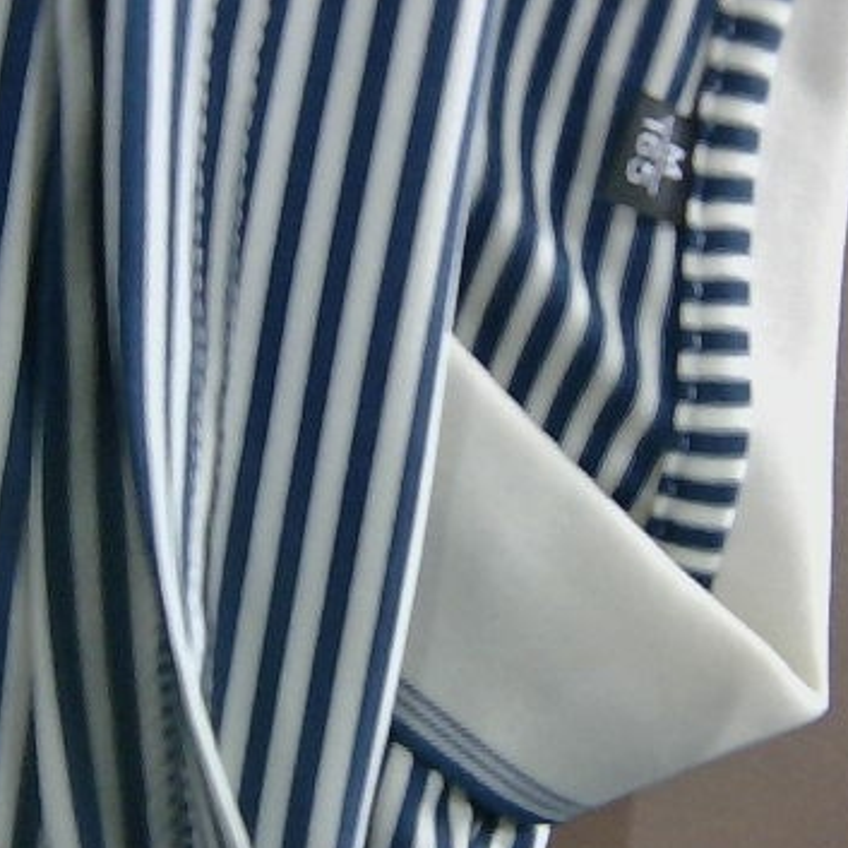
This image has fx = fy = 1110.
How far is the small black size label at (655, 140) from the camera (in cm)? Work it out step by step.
Actual span ~ 1.4 cm
Edges: (641, 210), (664, 102)
Apparent span = sqrt((664 - 641)**2 + (210 - 102)**2) = 110 px
Depth = focal length * actual span / apparent span = 1110 * 1.4 / 110 = 14.1 cm
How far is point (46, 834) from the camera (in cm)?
13.0
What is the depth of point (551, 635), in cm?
14.0
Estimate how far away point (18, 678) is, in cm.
12.7
